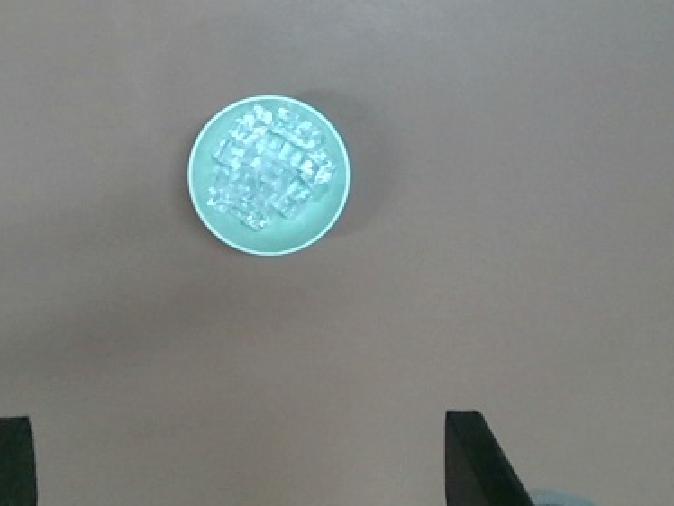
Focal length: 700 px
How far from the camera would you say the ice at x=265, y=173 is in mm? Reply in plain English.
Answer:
Looking through the camera, the ice at x=265, y=173 is about 600 mm away.
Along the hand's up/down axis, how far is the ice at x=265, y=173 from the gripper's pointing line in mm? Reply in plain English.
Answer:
In the tool frame, the up-or-down offset from the tool line to the ice at x=265, y=173 is 8 mm up.
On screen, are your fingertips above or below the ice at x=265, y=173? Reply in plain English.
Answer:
In the picture, the fingertips are below the ice at x=265, y=173.
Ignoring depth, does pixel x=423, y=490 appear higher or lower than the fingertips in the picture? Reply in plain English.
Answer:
In the picture, pixel x=423, y=490 appears lower than the fingertips.
